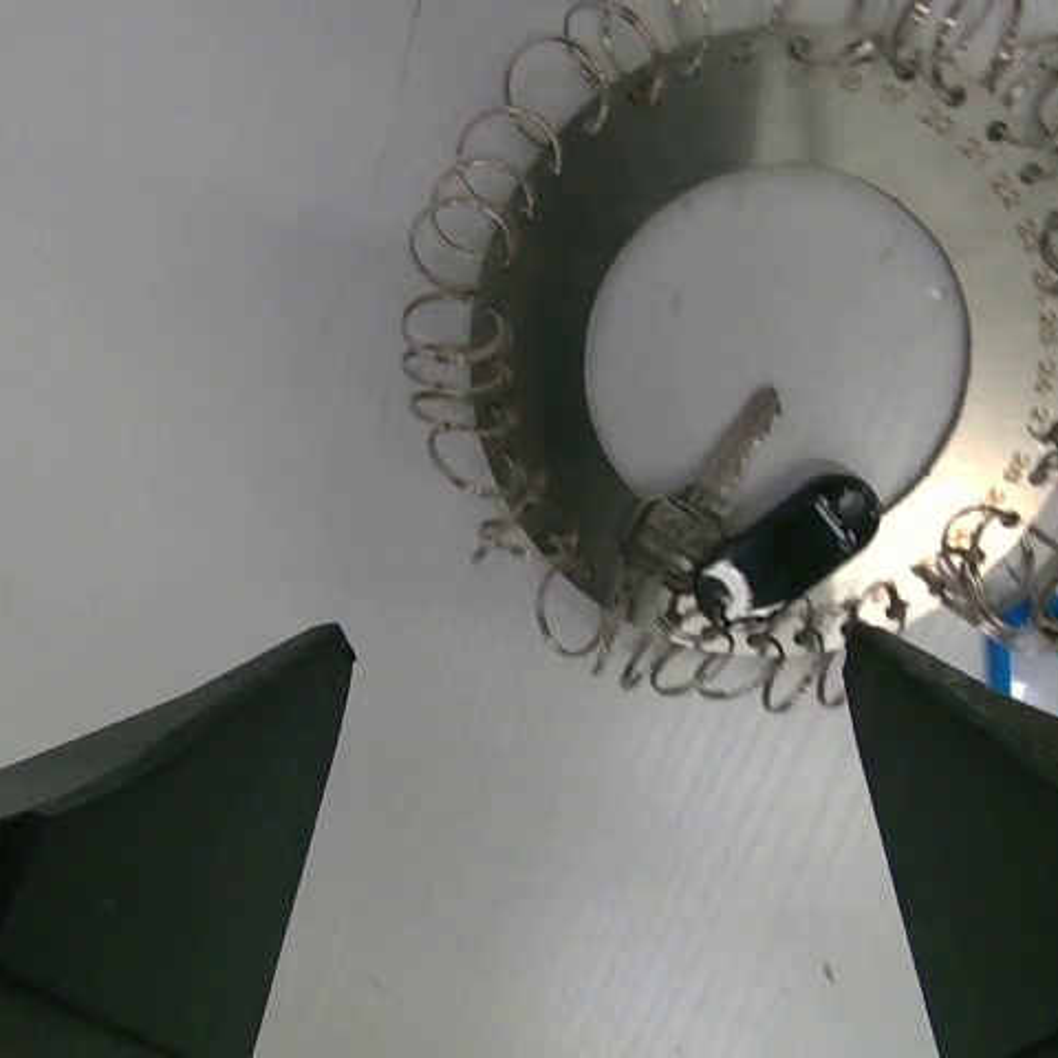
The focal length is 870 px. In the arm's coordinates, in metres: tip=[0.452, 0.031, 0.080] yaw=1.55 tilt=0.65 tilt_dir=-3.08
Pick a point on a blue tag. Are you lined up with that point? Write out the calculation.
Blue tag: pixel (1030, 673)
Where the gripper would land if lowered vertically: (613, 551)
Gap right in the image ≈ 0.104 m
Gap up in the image ≈ -0.030 m
Image right, in the arm's axes = (cos(yaw), sin(yaw)) = (cos(1.55), sin(1.55)) = (0.021, 1.000)
Image up, in the arm's axes = (-sin(yaw), cos(yaw)) = (-1.000, 0.021)
Move = gap right × image right + gap up × image up = 0.104 × (0.021, 1.000) + (-0.030) × (-1.000, 0.021) = (0.032, 0.103) m
Target = tip + move = (0.452, 0.031) + (0.032, 0.103) = (0.484, 0.134) m
Length of the move = √(0.032² + 0.103²) = 0.108 m
Lined up (within 0.02 m)? 0.108 ≥ 0.02, so no
